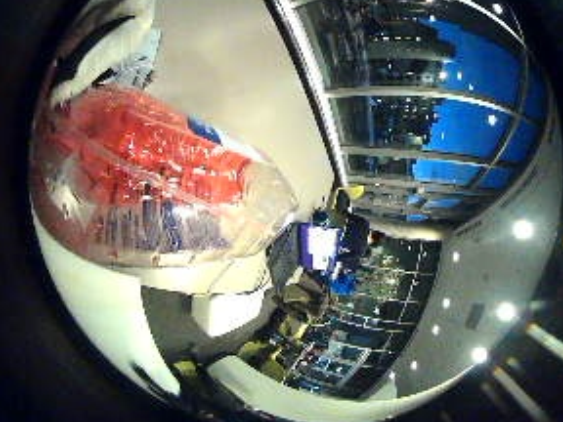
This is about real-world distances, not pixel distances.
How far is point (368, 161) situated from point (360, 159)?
0.740 ft

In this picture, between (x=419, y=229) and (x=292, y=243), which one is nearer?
(x=292, y=243)

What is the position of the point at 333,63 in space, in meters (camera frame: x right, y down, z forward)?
(0.827, -2.338, 1.504)

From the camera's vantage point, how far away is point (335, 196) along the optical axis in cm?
240.3

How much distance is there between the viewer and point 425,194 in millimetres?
2459

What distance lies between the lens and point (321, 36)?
1074 mm

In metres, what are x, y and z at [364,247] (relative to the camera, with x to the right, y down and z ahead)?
(0.937, 0.465, 1.586)

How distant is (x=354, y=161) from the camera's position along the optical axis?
3.55 m

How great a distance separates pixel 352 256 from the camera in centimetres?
169.3

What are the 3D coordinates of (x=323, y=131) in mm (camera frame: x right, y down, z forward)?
(695, -1281, 2125)

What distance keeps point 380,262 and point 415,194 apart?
11.744 ft

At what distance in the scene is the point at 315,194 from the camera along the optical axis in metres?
1.02

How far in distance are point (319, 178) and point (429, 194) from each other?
334.6 cm

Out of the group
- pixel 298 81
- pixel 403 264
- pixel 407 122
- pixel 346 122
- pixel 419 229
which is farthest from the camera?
pixel 403 264

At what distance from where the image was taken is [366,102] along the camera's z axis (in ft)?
7.99

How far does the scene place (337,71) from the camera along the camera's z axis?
1645mm

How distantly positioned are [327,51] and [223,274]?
283.6 centimetres

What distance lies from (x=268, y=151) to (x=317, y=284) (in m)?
1.59

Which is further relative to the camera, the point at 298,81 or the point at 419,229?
the point at 419,229

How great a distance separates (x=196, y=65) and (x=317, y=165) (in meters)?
0.88

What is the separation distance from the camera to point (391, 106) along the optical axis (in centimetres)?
254.9

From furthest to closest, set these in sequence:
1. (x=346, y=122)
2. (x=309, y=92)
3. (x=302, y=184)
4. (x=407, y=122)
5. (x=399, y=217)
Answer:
(x=399, y=217)
(x=407, y=122)
(x=346, y=122)
(x=309, y=92)
(x=302, y=184)

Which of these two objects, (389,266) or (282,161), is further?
(389,266)
